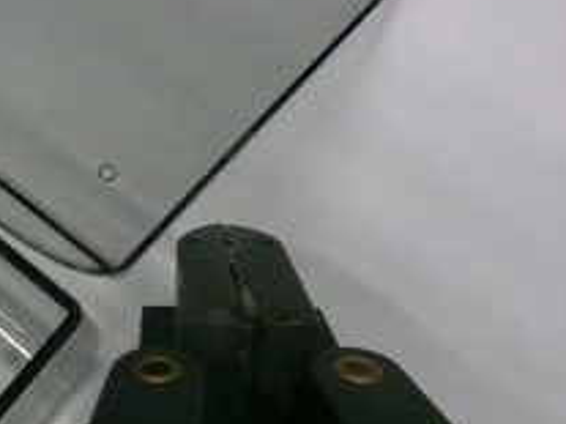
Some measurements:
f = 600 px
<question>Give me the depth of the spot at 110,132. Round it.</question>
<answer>14 centimetres</answer>
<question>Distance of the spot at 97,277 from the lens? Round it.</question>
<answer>13 centimetres</answer>
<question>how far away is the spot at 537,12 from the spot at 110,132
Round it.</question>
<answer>11 centimetres</answer>
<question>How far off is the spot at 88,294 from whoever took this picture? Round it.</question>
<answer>12 centimetres</answer>
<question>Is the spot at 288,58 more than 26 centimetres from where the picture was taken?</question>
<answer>no</answer>
